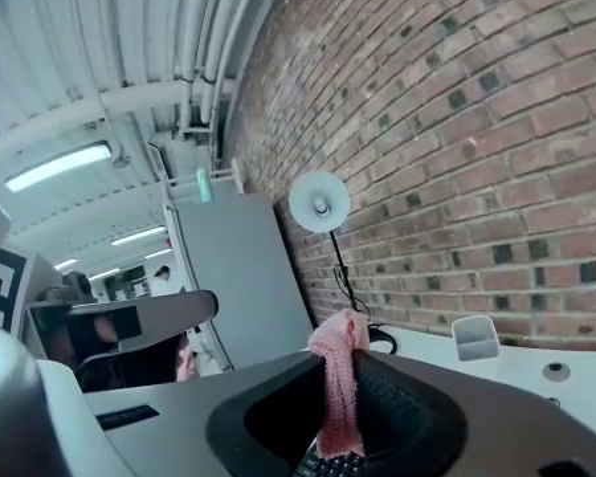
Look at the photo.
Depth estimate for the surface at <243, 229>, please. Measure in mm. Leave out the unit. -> 1041
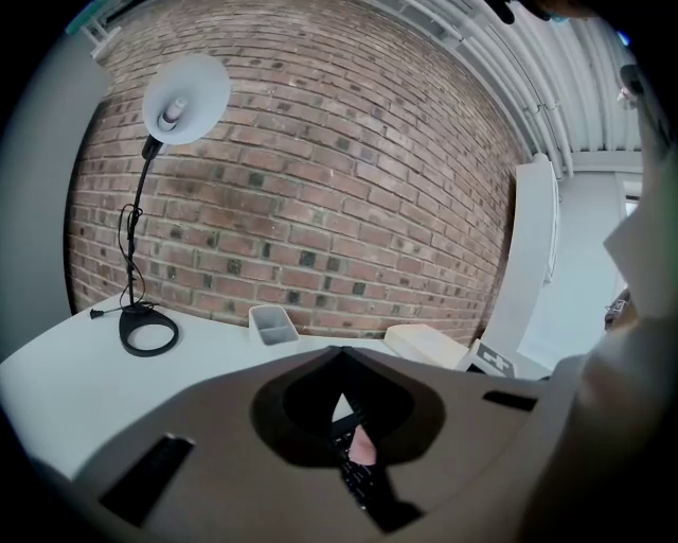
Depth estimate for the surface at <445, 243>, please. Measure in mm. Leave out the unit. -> 574
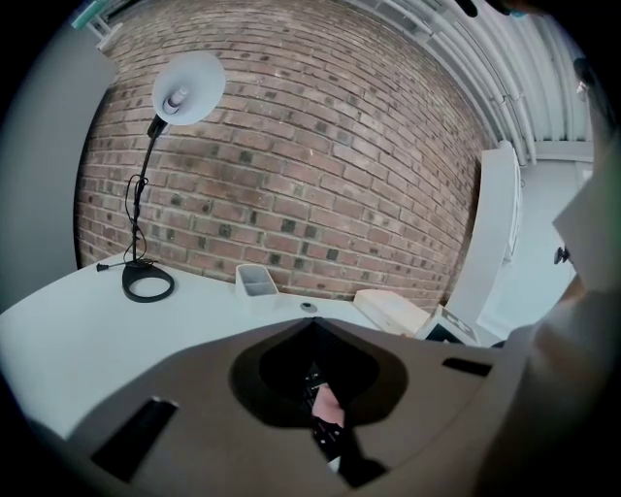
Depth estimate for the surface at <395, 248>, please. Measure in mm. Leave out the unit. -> 583
